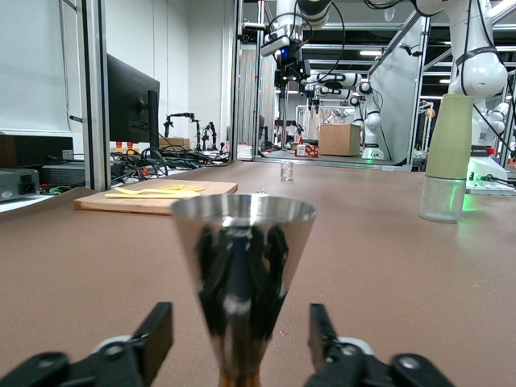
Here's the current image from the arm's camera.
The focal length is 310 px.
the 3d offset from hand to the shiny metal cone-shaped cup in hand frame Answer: Approximately 0.6 centimeters right, 5.5 centimeters up and 6.8 centimeters back.
